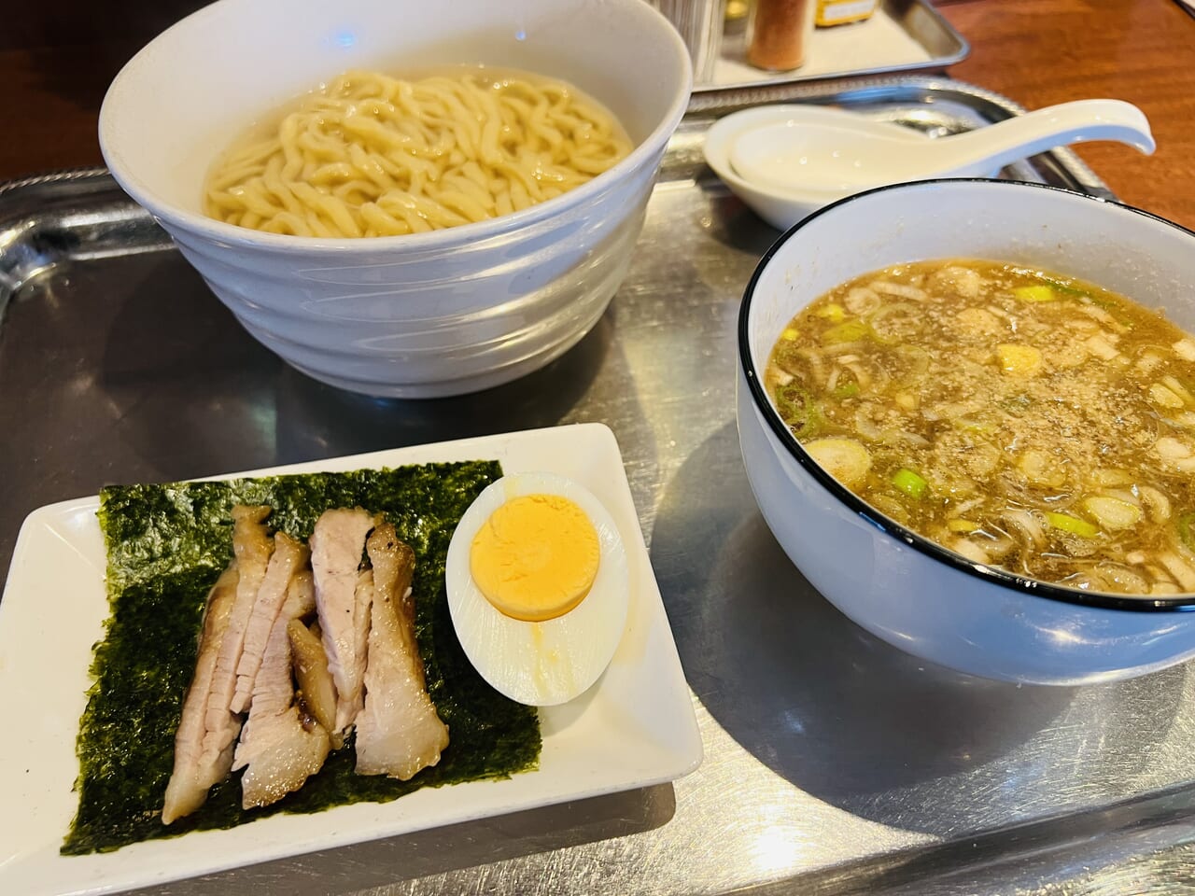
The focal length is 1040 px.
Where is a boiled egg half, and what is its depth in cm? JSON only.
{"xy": [537, 588], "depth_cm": 25.3}
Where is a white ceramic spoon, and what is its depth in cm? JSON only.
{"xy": [920, 161], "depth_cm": 36.9}
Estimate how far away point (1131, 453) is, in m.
0.238
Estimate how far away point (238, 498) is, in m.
0.273
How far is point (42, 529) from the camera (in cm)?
25.9
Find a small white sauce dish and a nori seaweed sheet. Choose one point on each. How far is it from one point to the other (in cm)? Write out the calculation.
Small white sauce dish: at (789, 115), depth ≈ 38.3 cm
Nori seaweed sheet: at (169, 626), depth ≈ 25.7 cm
Difference in the image plane ≈ 24.2 cm
Depth difference = 38.3 - 25.7 = 12.6 cm
Straight-line distance = √(difference in the image plane² + depth difference²) = √(24.2² + 12.6²) = 27.3 cm
